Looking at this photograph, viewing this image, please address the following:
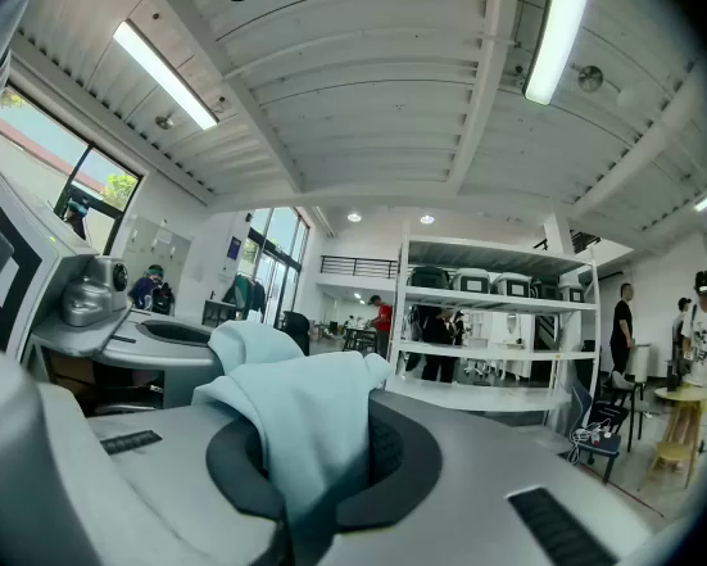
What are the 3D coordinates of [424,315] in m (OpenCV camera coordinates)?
(0.803, 0.364, 2.150)

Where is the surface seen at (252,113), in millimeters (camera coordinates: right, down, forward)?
(-882, -1542, 1259)

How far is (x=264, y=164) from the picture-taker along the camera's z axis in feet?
6.945

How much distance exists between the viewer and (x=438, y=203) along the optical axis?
2.164m

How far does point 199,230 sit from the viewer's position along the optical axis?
271.5 cm

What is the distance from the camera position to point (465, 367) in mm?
4355

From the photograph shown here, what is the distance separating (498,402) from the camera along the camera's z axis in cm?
121.5

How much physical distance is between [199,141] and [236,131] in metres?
0.617

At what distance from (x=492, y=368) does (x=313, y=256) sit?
662.1 centimetres

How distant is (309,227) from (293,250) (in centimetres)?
125.7

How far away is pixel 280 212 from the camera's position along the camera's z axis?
5.413m

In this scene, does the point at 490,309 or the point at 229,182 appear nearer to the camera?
the point at 490,309

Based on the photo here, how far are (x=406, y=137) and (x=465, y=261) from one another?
4.451 feet

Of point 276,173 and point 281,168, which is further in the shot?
point 276,173

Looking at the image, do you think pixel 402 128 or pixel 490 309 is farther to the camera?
pixel 490 309

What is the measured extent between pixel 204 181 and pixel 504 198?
14.389 feet

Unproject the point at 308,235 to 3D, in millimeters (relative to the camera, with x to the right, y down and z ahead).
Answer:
(-1680, -1797, 7035)

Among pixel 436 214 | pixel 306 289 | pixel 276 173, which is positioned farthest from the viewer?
pixel 306 289

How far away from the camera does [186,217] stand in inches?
95.38

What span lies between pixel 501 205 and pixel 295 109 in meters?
2.495

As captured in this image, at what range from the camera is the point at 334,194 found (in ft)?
7.605

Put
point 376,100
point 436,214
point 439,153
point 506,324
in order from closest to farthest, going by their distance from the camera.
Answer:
point 376,100, point 439,153, point 506,324, point 436,214

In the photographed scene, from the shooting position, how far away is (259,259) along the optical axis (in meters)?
4.797
